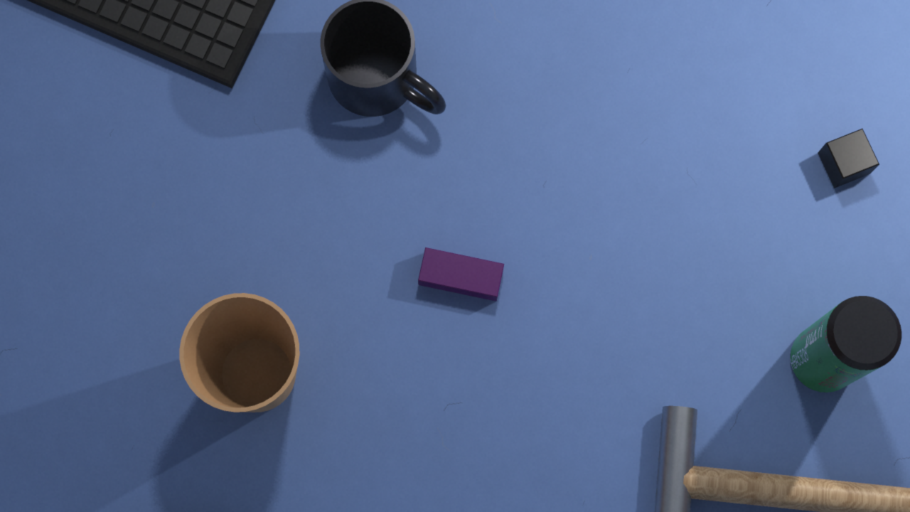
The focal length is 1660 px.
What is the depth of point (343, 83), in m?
1.26
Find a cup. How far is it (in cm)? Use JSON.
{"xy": [240, 353], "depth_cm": 128.9}
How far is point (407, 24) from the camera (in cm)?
126.8
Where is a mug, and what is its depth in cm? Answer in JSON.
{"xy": [374, 57], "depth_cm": 133.9}
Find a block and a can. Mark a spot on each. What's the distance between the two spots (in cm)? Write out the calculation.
Block: at (848, 158), depth ≈ 129.5 cm
Can: at (846, 344), depth ≈ 116.1 cm
Gap across the image ≈ 14.2 cm
Depth gap = 129.5 − 116.1 = 13.4 cm
Straight-line distance = √(gap across the image² + depth gap²) = √(14.2² + 13.4²) = 19.5 cm
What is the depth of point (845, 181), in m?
1.31
